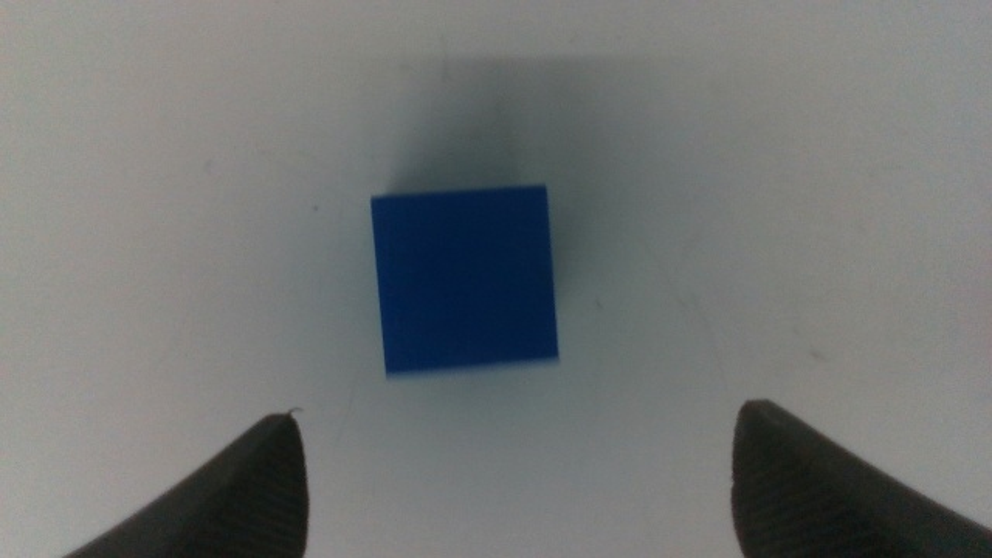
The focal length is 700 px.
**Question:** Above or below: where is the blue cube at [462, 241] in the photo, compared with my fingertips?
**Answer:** Above.

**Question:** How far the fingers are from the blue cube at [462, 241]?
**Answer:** 86 millimetres.

